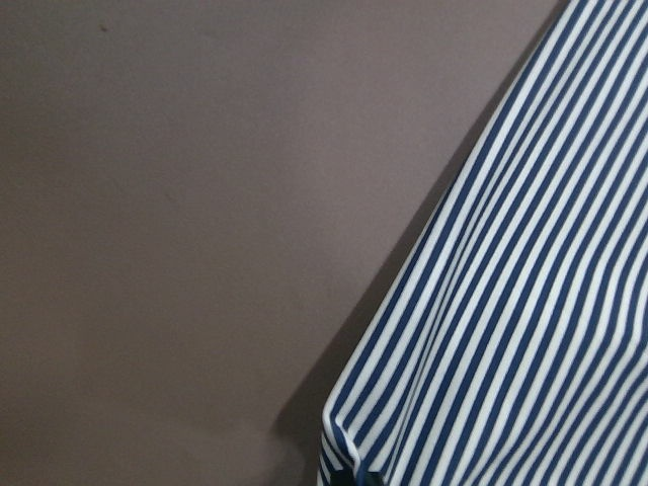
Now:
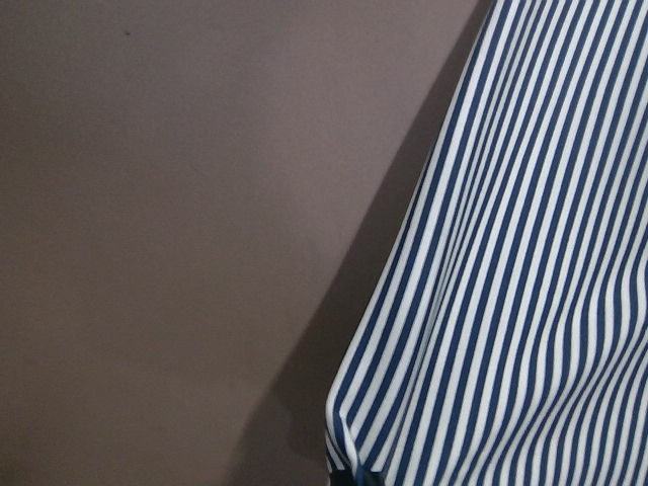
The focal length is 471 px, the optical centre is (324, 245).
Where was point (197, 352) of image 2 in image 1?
[147, 413]
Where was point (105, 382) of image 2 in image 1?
[33, 439]
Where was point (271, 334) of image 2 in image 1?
[237, 399]
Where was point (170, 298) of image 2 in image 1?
[121, 345]
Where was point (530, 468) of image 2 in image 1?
out of view
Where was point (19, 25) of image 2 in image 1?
out of view
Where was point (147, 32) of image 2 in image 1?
[126, 30]
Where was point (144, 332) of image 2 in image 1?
[85, 384]
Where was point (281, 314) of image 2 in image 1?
[251, 375]
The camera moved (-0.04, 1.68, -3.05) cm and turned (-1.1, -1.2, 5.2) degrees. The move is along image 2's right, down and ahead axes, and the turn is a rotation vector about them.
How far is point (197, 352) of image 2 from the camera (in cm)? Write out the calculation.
Same point in image 1: (147, 413)
Lens distortion: small
Corrected for the turn = (147, 413) rotated by (1.1, 1.2, -5.2) degrees = (175, 416)
Shift in y = 416 - 352 = 64 px
Pixels from centre = 416 - 245 = 171 px
Depth = (focal length * move down - pixels from centre * move ahead) / shift = (471 * 1.68 - 171 * (-3.05)) / 64 = (791.28 - (-521.55)) / 64 = 1312.83 / 64 = 20.5 cm
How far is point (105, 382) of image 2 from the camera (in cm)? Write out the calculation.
Same point in image 1: (33, 439)
Lens distortion: small
Corrected for the turn = (33, 439) rotated by (1.1, 1.2, -5.2) degrees = (67, 451)
Shift in y = 451 - 382 = 69 px
Pixels from centre = 451 - 245 = 206 px
Depth = (focal length * move down - pixels from centre * move ahead) / shift = (471 * 1.68 - 206 * (-3.05)) / 69 = (791.28 - (-628.3)) / 69 = 1419.58 / 69 = 20.6 cm
